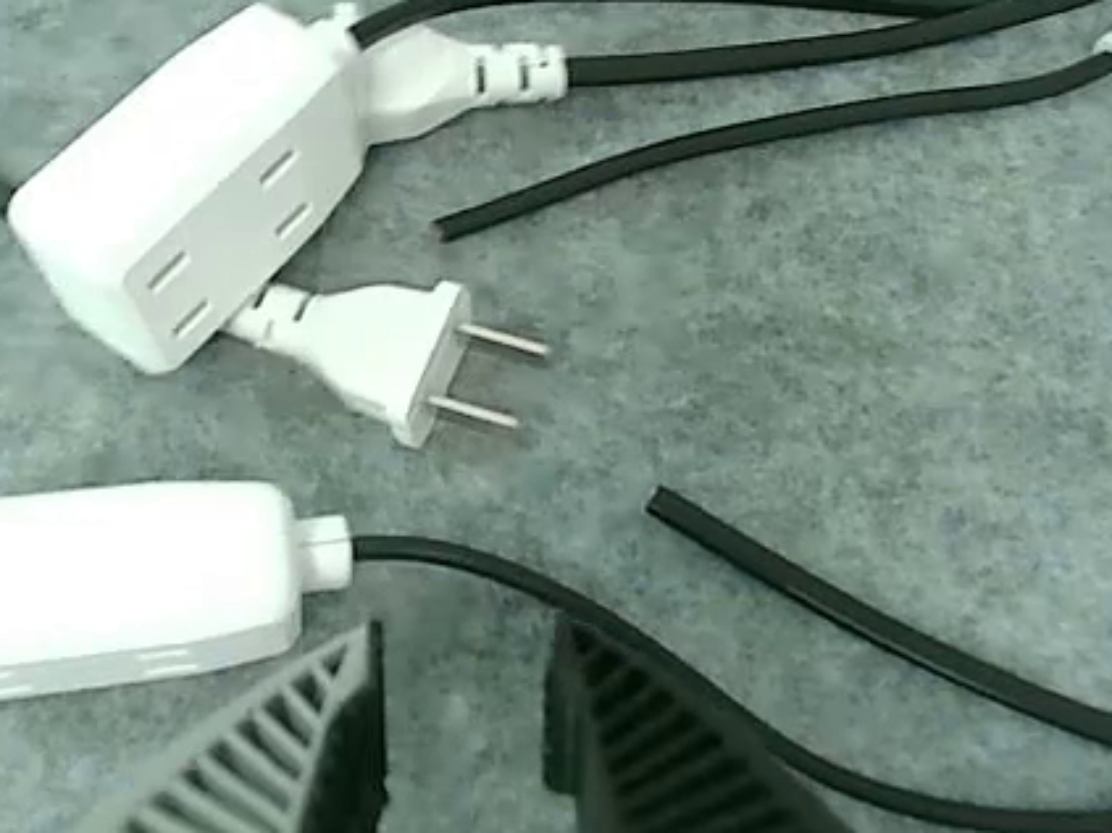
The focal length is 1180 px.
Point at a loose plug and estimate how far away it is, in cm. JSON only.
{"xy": [387, 350], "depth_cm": 18.0}
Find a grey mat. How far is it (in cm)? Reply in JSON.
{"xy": [855, 327], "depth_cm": 20.2}
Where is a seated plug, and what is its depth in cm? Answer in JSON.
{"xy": [448, 74], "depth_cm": 19.9}
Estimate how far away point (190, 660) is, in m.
0.161
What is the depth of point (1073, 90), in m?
0.223
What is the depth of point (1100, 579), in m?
0.189
